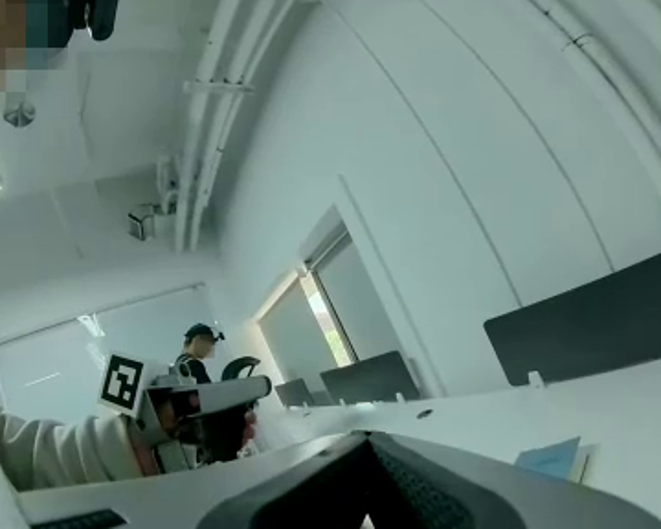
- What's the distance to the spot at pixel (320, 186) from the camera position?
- 58.8 inches.
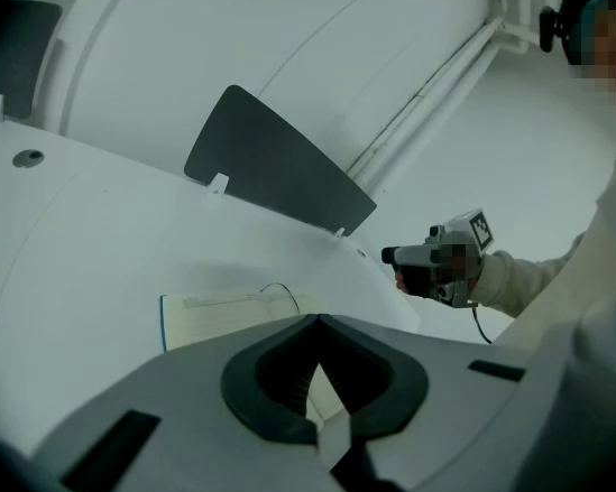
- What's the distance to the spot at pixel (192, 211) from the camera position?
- 12.5 inches.
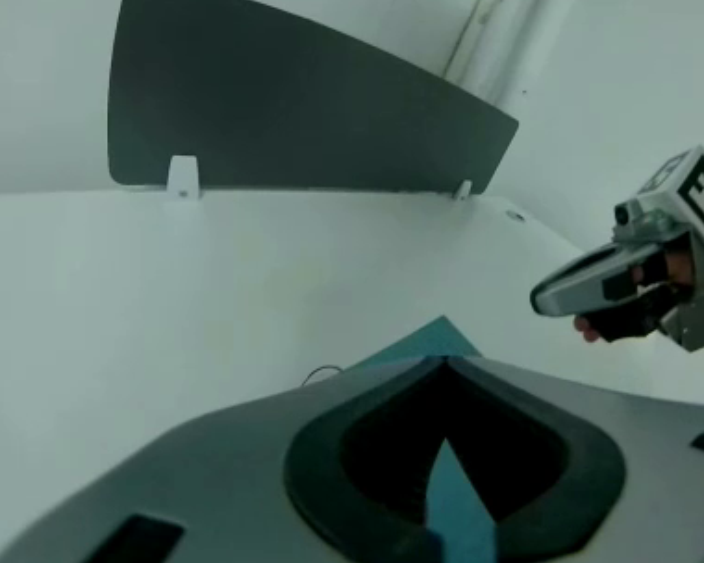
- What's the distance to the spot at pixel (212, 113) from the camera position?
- 12.3 inches.
